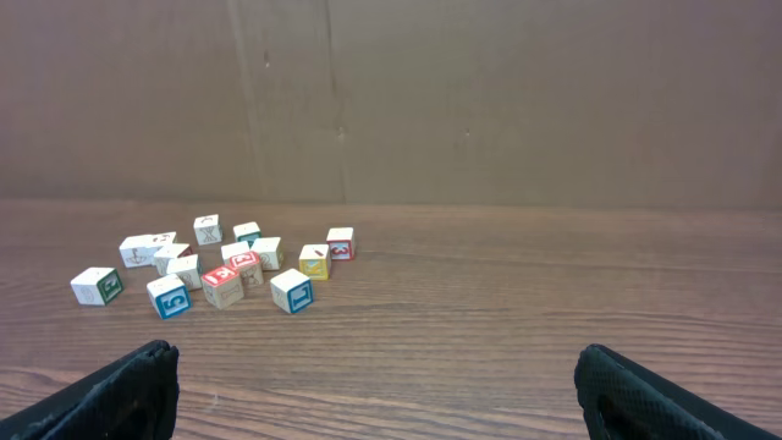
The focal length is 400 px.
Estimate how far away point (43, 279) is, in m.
0.48
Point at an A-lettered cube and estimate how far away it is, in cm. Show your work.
Position in the image: (169, 297)
Edges: (162, 277), (177, 314)
Size in the image = sqrt((177 - 162)**2 + (314 - 277)**2) = 40 px
True size ~ 4.2 cm
Depth = focal length * true size / size in the image = 400 * 4.2 / 40 = 42.0 cm
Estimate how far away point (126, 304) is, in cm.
42.8
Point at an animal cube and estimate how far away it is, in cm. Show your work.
Position in the image: (95, 285)
Edges: (97, 268), (97, 304)
Size in the image = 304 - 268 = 36 px
True size ~ 4.0 cm
Depth = focal length * true size / size in the image = 400 * 4.0 / 36 = 44.4 cm
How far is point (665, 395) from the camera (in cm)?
6.9
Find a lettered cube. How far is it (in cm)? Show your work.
Position in the image: (315, 256)
Edges: (315, 245), (315, 279)
Size in the image = 279 - 245 = 34 px
True size ~ 3.9 cm
Depth = focal length * true size / size in the image = 400 * 3.9 / 34 = 45.9 cm
